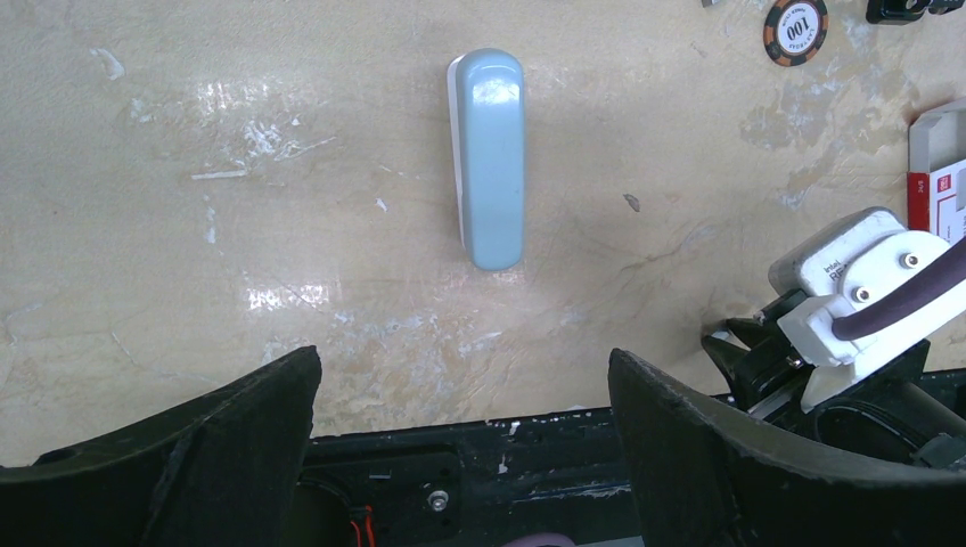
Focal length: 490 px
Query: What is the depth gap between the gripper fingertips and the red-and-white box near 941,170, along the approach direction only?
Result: 0.178m
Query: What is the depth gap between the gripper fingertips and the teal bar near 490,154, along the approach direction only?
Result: 0.108m
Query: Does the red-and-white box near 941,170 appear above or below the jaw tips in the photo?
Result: above
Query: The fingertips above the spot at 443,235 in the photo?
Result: no
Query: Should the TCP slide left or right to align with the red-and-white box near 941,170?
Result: right
